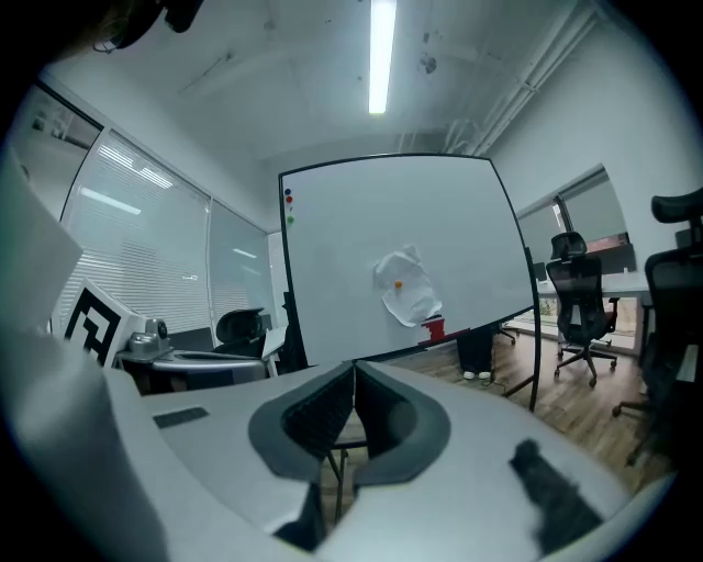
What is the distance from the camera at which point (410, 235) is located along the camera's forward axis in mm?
654

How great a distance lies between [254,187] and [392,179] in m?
2.92

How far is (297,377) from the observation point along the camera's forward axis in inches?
3.14

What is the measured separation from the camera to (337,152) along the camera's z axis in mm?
2570

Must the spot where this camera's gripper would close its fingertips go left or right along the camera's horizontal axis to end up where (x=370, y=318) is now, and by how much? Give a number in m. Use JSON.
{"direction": "right", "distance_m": 0.070}

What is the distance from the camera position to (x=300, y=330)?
626mm

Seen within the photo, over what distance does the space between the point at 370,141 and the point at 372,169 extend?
2596 millimetres

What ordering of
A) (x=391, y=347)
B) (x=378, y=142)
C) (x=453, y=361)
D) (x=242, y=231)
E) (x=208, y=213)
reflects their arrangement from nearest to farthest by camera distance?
(x=391, y=347)
(x=208, y=213)
(x=453, y=361)
(x=242, y=231)
(x=378, y=142)

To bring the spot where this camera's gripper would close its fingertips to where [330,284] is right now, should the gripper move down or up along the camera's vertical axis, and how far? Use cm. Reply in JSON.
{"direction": "up", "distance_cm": 3.4}

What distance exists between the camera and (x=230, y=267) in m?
1.75

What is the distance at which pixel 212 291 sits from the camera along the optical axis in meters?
1.38

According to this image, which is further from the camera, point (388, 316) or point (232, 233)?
point (232, 233)

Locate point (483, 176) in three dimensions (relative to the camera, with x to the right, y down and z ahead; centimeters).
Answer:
(70.7, -57.0, 68.0)

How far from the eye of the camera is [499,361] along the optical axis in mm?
1444

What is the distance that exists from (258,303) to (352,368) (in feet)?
8.79

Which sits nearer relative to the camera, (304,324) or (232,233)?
(304,324)

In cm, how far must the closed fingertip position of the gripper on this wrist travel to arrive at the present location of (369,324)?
53.6

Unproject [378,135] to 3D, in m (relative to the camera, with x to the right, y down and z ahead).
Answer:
(0.412, -2.495, 2.308)

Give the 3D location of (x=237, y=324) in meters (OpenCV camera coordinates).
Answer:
(-0.573, 0.218, 0.703)

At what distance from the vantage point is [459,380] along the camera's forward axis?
1.40m

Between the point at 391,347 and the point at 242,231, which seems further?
the point at 242,231

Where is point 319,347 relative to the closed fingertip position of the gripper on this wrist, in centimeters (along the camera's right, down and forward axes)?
(-13.3, 21.4, 51.5)

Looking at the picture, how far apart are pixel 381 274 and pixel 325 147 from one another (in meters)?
3.03

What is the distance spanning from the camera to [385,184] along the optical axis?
67.7 centimetres

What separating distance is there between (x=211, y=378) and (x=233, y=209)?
2.54 metres

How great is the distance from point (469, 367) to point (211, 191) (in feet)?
11.43

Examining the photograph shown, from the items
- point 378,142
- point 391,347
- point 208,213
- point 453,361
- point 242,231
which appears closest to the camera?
point 391,347
